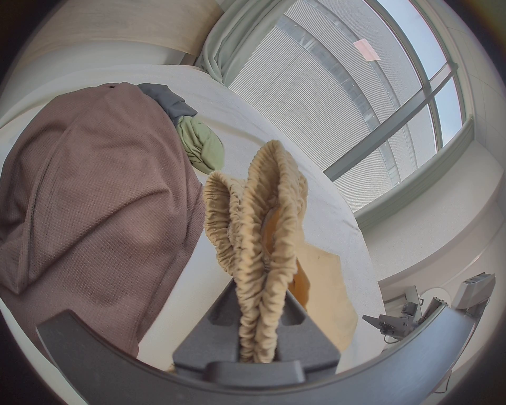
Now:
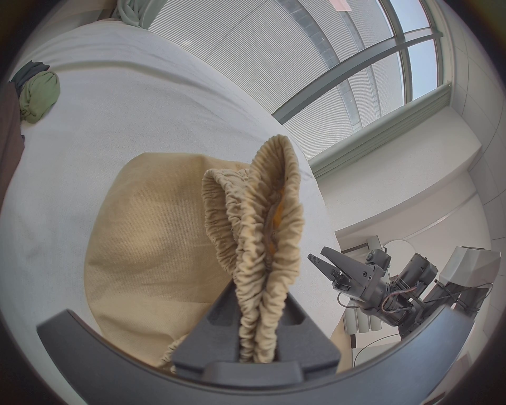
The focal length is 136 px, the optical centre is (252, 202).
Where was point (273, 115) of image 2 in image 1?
[324, 172]
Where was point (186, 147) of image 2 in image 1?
[308, 219]
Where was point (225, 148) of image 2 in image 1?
[320, 217]
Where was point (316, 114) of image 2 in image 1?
[361, 172]
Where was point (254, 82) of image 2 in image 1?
[311, 145]
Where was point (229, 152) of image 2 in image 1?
[322, 220]
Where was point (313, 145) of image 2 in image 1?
[358, 199]
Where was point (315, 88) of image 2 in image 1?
[361, 150]
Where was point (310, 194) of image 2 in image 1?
[361, 248]
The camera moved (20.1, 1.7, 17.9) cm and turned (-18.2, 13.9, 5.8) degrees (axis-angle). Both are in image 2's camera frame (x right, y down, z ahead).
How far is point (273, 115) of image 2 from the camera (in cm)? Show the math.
Match in image 1: (324, 172)
Lens distortion: too large to triangulate
Depth ≈ 118.1 cm
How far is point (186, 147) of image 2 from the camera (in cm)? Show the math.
Match in image 1: (308, 219)
Lens distortion: too large to triangulate
Depth ≈ 24.7 cm
